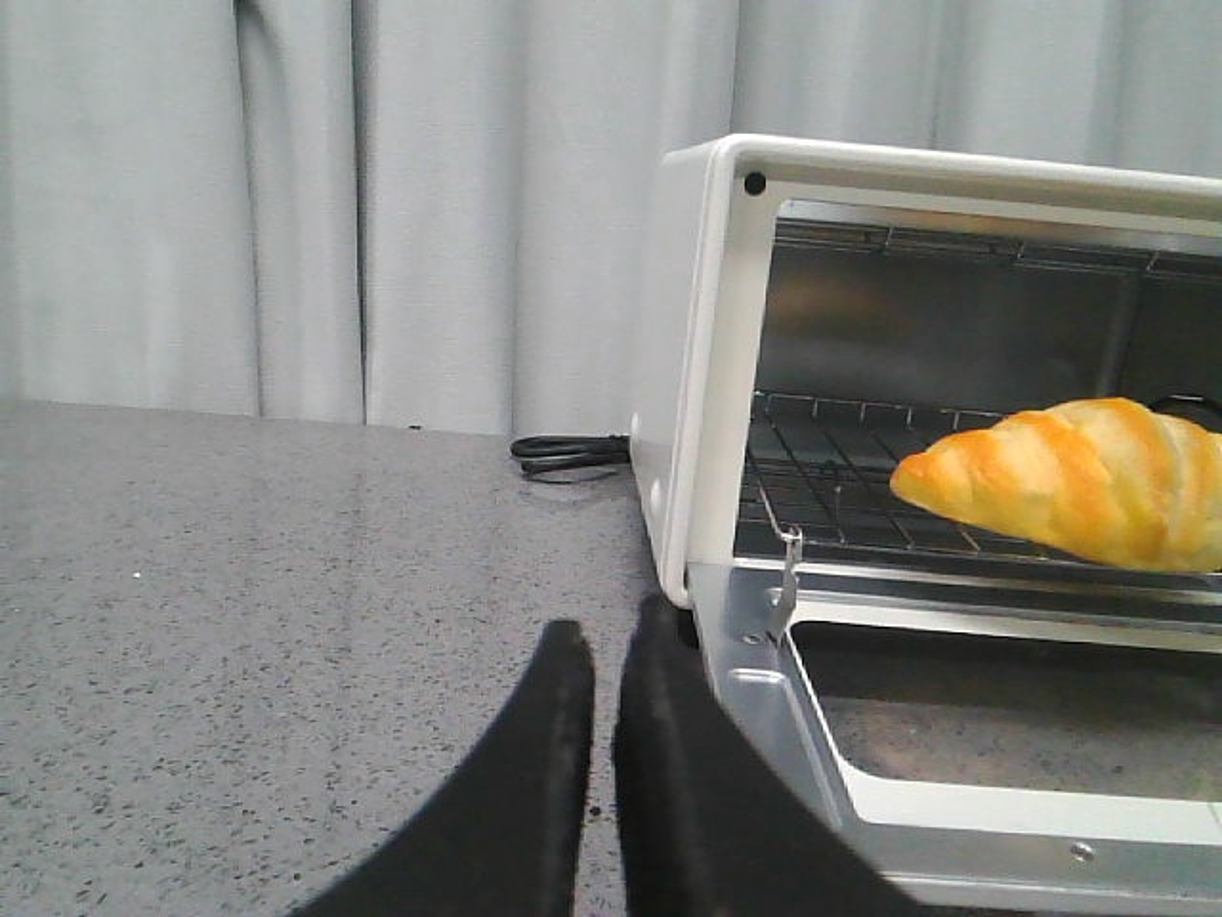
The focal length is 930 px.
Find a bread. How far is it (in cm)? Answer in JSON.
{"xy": [1100, 478], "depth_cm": 30.9}
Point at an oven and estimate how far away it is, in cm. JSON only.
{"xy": [986, 705], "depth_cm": 36.6}
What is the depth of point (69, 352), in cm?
66.9
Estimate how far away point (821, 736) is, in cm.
26.9
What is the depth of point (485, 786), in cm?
7.3
